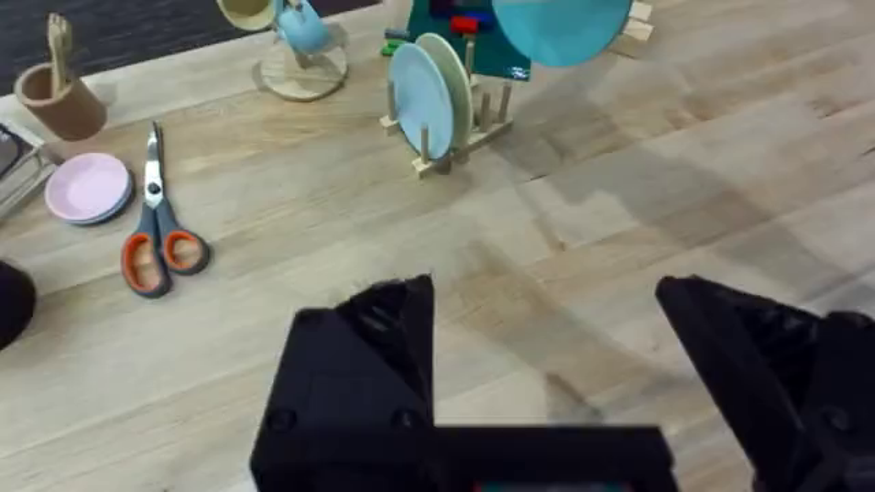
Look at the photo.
What gripper opening do I need for the small pink dish?
roughly 8.7 cm
Where along the depth axis is the small pink dish, counting from the camera?
roughly 51.3 cm
